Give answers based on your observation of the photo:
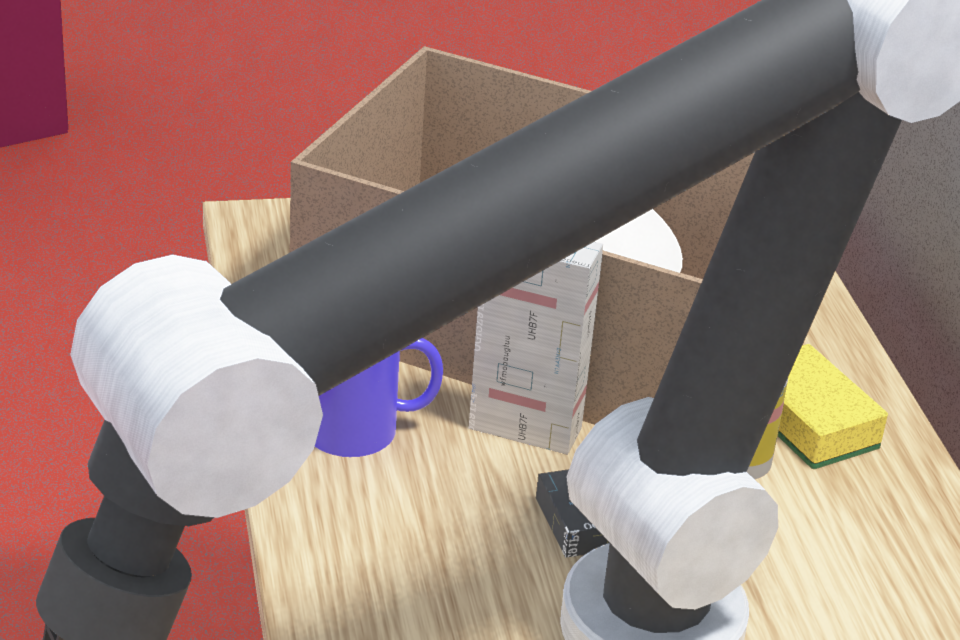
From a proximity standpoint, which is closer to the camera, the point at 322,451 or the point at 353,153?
the point at 322,451

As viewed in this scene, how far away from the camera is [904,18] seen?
1.168 m

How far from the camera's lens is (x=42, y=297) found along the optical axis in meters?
3.046

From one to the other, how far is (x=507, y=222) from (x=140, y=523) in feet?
0.893

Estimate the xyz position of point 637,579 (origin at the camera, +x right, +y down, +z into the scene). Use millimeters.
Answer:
(112, 185, 1389)

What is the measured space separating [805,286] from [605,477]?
20.4 cm

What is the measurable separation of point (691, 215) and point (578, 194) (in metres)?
0.705

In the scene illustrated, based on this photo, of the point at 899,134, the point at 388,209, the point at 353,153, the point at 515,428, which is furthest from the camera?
the point at 899,134

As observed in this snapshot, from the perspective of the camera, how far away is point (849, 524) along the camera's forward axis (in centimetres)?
158.1

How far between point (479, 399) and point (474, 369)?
30mm

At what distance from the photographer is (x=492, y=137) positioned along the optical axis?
6.164 feet

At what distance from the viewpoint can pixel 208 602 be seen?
250.0 centimetres

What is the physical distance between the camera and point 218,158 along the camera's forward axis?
343.9 centimetres

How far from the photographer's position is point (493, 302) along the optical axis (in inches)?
62.02

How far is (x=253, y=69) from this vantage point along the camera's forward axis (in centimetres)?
372.7

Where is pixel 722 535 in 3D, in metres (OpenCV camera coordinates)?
(0.168, 0.149, 1.348)

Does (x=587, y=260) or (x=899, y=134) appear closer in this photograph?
(x=587, y=260)
